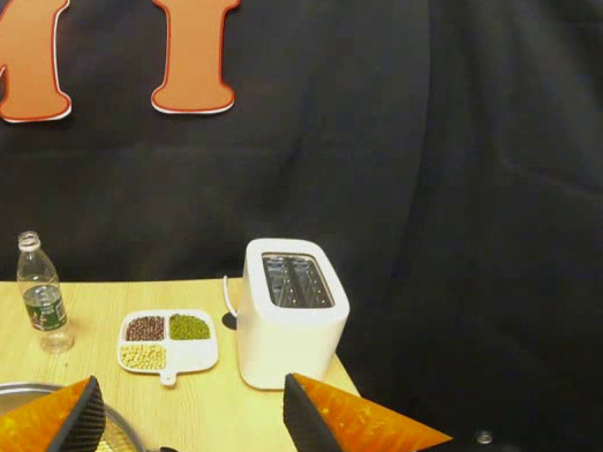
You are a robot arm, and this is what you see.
Query: When you look at this photo, can you tell me which of the two, the spot at (224, 247) or the spot at (75, 370), is positioned farther away from the camera that took it?
Result: spot at (224, 247)
Query: When you look at this photo, can you tell me which of the two, the spot at (284, 249) or the spot at (396, 4), is positioned farther away from the camera that took it?
Result: spot at (396, 4)
Query: When you look at this photo, can you tell me which of the two, the spot at (274, 367) or the spot at (447, 253), is positioned farther away from the camera that took it?
Result: spot at (447, 253)
Query: Let me know the depth of the spot at (490, 247). I need it in cm. Round it.
Result: 72
